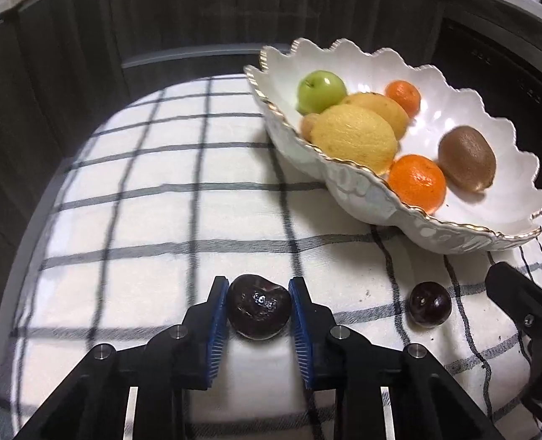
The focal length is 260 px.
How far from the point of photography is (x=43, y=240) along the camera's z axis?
0.464 ft

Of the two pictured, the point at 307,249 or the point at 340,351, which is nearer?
the point at 340,351

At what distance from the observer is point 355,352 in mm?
70

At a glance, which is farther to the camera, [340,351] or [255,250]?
[255,250]

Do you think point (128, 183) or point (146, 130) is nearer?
point (128, 183)

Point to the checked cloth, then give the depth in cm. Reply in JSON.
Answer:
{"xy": [177, 206], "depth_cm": 17.1}

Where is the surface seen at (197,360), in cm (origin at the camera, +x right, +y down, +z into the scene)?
(-2.2, 4.3, 6.8)

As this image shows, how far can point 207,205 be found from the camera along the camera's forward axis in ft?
0.57

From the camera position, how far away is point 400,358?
2.67 inches

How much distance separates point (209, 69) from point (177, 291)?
730 millimetres

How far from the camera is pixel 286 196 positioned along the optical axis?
0.605 ft

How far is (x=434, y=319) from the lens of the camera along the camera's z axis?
11.5 cm

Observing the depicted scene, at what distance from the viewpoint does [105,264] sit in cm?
13.8

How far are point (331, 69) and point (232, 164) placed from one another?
0.569 feet

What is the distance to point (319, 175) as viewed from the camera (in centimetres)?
14.2

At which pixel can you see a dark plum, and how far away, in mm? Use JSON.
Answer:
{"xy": [259, 312], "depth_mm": 104}

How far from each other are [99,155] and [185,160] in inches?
3.77

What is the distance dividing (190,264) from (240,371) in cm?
6.7

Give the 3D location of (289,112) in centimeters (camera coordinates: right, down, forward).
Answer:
(1.7, -9.4, 21.2)
